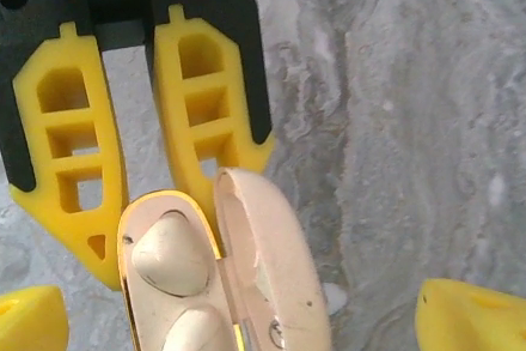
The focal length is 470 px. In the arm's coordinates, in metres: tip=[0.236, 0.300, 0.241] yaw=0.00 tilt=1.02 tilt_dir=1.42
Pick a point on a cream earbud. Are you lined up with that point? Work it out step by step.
Cream earbud: at (172, 259)
Spot straight below the gripper: (242, 305)
Error right in the image ≈ -0.014 m
Error up in the image ≈ 0.010 m
Image right, in the arm's axes = (cos(yaw), sin(yaw)) = (cos(0.00), sin(0.00)) = (1.000, 0.000)
Image up, in the arm's axes = (-sin(yaw), cos(yaw)) = (0.000, 1.000)
Move = error right · image right + error up · image up = -0.014 · (1.000, 0.000) + 0.010 · (0.000, 1.000) = (-0.014, 0.010) m
Target = tip + move = (0.236, 0.300) + (-0.014, 0.010) = (0.222, 0.310) m
Distance to move = √((-0.014)² + 0.010²) = 0.017 m
Lined up (within 0.02 m)? 0.017 < 0.02, so yes
